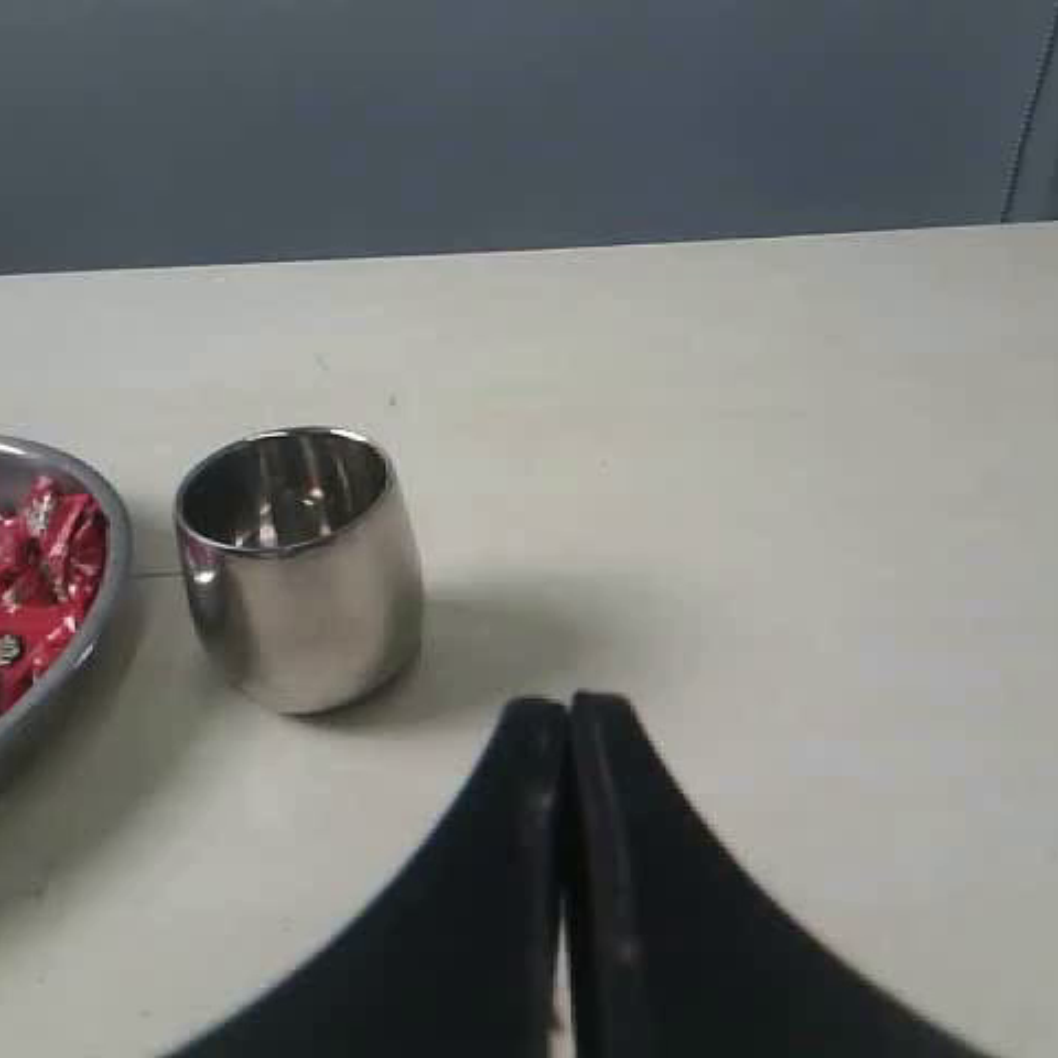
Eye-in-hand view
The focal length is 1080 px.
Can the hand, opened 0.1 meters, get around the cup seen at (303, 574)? yes
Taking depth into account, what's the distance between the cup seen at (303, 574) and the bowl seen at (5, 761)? 0.102 meters
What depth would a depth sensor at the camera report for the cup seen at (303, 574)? 0.316 meters
